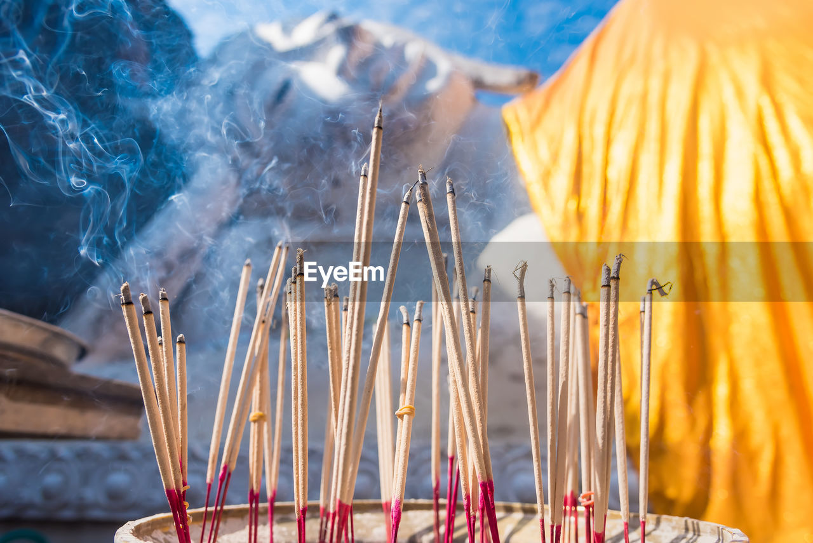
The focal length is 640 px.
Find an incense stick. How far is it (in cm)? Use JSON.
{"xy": [378, 338], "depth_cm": 36.3}
